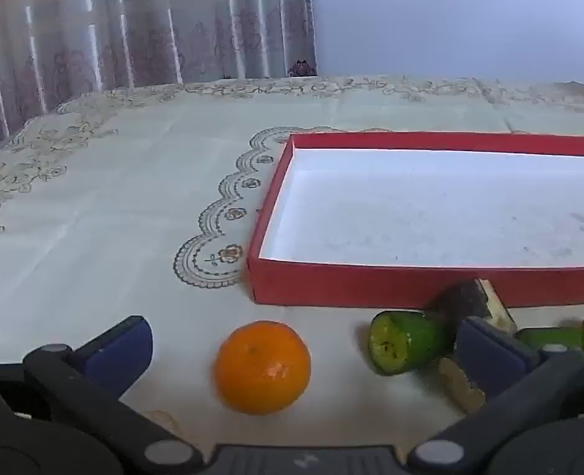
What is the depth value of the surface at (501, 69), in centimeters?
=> The depth is 108.3 centimeters.
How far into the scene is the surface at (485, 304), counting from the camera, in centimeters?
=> The surface at (485, 304) sits about 21.5 centimeters away.
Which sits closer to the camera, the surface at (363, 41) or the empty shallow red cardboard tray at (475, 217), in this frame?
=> The empty shallow red cardboard tray at (475, 217) is nearer the lens.
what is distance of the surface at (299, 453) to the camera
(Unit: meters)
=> Close to 0.064 meters.
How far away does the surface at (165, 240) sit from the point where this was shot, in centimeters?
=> Somewhere near 33.8 centimeters.
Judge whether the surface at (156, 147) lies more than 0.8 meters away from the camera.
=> no
